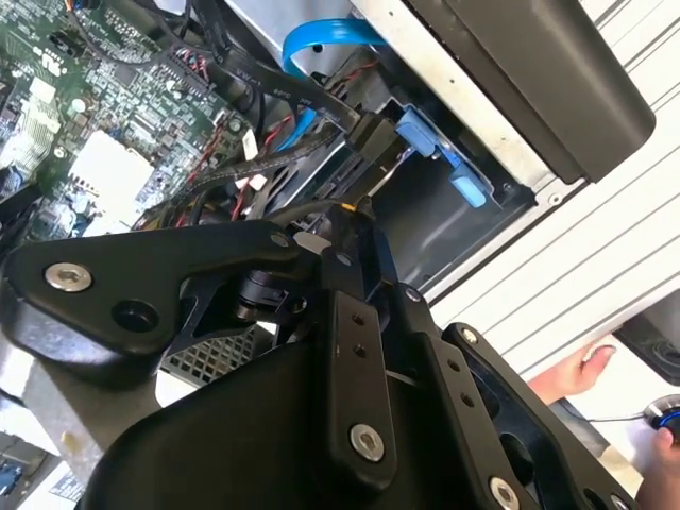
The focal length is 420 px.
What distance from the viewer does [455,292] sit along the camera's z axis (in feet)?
1.29

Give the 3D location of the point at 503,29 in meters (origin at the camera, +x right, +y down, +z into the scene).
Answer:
(0.050, -0.068, 0.126)

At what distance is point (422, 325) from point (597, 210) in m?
0.30

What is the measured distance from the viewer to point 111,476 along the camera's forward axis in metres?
0.05

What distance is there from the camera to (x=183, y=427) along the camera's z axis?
0.06m

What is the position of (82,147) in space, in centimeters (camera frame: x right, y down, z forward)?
(-18.1, -7.5, 29.6)

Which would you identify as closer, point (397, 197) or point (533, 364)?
point (397, 197)

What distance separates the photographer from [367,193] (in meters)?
0.18

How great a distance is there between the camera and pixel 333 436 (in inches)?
2.50

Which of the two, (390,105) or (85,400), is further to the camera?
(390,105)

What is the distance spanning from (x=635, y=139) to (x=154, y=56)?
0.26 metres

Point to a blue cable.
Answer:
(319, 37)

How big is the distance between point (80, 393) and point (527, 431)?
0.299 ft

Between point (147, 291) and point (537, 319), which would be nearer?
point (147, 291)

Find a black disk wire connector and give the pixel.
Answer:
(367, 142)

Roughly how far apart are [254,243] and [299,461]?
0.176 ft

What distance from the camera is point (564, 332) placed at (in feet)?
1.37

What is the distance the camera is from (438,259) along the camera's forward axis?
19.5cm

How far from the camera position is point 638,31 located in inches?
10.74
